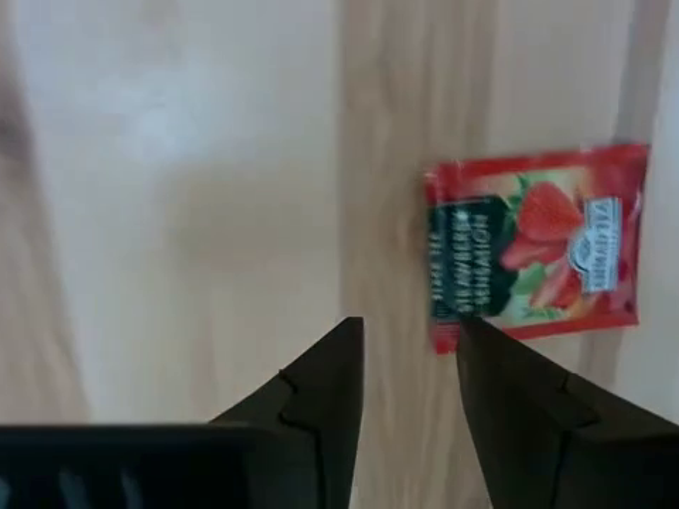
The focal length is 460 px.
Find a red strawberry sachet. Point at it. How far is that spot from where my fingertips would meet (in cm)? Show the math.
Where the fingertips would meet: at (414, 339), depth ≈ 11.0 cm
Red strawberry sachet: at (534, 217), depth ≈ 15.2 cm
Forward = object depth − fingertip depth = 15.2 − 11.0 = 4.2 cm
Right of the fingertips ≈ 4.4 cm
Down from the fingertips ≈ -3.3 cm
Distance = √(forward² + right² + down²) = √(4.2² + 4.4² + (-3.3)²) = 6.9 cm
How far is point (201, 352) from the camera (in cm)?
15.5
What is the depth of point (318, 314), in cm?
15.6
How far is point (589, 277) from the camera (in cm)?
16.1
